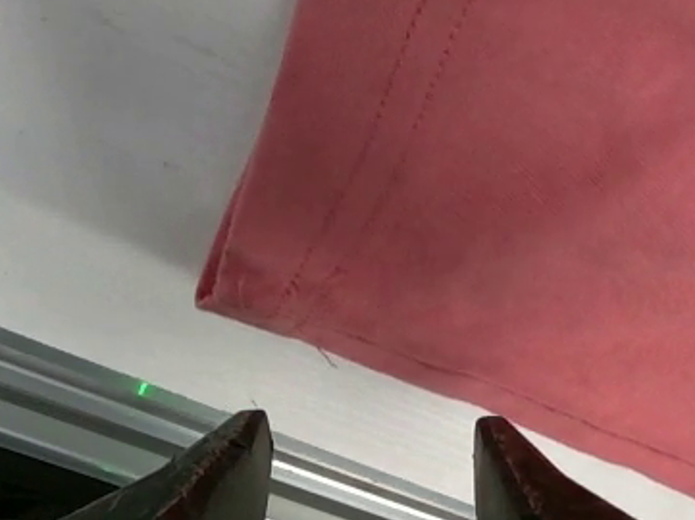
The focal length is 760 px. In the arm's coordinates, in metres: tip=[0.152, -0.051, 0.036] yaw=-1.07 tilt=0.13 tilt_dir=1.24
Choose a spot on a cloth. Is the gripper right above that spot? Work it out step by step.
Cloth: at (643, 166)
Where the gripper would land: (379, 355)
Gap right in the picture ≈ 0.045 m
Gap up in the picture ≈ 0.051 m
Picture right, in the arm's axes = (cos(yaw), sin(yaw)) = (cos(-1.07), sin(-1.07)) = (0.480, -0.877)
Picture up, in the arm's axes = (-sin(yaw), cos(yaw)) = (0.877, 0.480)
Move = gap right × picture right + gap up × picture up = 0.045 × (0.480, -0.877) + 0.051 × (0.877, 0.480) = (0.066, -0.015) m
New position = tip + move = (0.152, -0.051) + (0.066, -0.015) = (0.218, -0.066) m
Length of the move = √(0.066² + (-0.015)²) = 0.068 m
Lined up (within 0.02 m)? 0.068 ≥ 0.02, so no
